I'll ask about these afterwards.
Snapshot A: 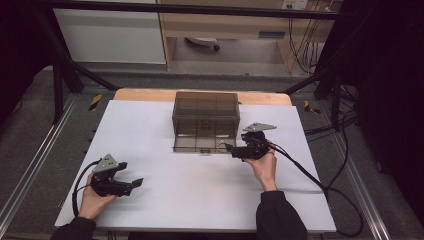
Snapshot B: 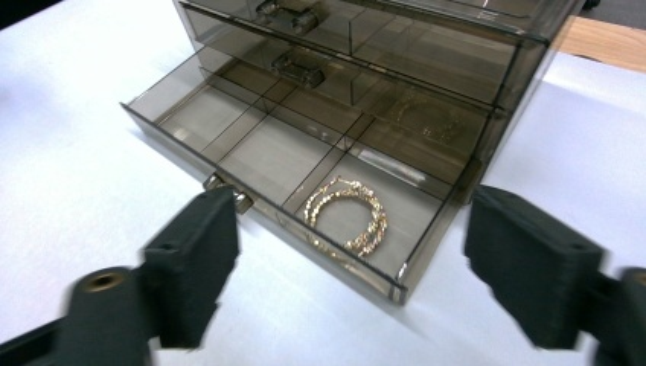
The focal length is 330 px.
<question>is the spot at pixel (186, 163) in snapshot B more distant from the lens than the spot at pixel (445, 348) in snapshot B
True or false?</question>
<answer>True.</answer>
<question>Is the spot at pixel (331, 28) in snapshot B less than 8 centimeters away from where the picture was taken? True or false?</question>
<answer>False.</answer>
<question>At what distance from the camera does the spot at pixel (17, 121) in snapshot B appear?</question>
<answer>28.4 centimeters or so.</answer>
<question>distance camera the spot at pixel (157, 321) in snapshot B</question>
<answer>Roughly 6.6 centimeters.</answer>
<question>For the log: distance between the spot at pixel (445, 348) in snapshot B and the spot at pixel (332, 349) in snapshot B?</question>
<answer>The distance is about 5.2 centimeters.</answer>
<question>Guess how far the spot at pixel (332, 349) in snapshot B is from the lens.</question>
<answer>Somewhere near 15.6 centimeters.</answer>
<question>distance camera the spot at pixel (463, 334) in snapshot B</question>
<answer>Looks like 15.4 centimeters.</answer>
